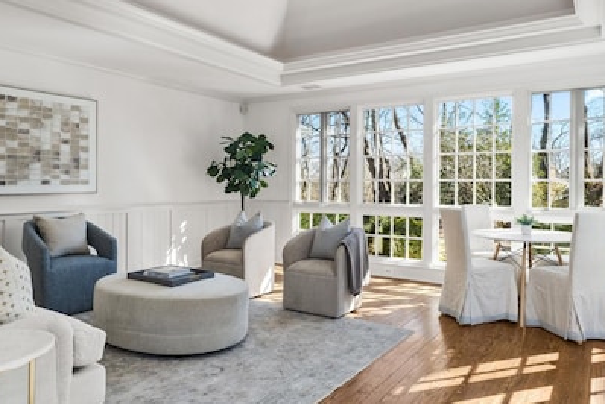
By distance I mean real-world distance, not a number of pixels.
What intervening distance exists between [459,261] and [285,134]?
3.48 meters

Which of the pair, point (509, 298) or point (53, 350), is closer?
point (53, 350)

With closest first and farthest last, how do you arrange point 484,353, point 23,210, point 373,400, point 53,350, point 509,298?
point 53,350 < point 373,400 < point 484,353 < point 509,298 < point 23,210

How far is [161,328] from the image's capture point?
328 cm

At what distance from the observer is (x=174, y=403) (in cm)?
267

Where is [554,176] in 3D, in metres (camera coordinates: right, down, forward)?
(2.59, -0.26, 4.65)

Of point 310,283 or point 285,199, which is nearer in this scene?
point 310,283

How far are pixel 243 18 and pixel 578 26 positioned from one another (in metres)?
3.06

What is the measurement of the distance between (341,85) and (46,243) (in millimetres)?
3536

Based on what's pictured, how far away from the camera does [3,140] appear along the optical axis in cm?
459

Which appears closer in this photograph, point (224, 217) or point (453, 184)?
point (453, 184)

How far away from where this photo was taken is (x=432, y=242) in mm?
5514

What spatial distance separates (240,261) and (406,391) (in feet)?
8.16

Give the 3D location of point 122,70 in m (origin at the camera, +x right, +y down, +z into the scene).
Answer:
(-1.96, -1.46, 5.38)

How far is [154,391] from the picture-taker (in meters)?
2.83

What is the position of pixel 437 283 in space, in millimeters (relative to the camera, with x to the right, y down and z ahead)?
(1561, 931, 5412)

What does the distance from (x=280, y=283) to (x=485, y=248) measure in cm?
236

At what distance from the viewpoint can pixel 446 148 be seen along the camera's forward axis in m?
5.45

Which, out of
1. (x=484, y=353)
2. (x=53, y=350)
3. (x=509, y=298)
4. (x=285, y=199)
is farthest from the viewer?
(x=285, y=199)

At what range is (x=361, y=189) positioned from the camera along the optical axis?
20.0ft

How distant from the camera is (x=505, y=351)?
3284 mm

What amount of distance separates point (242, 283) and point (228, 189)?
273 cm

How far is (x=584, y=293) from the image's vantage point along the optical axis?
3.42 m
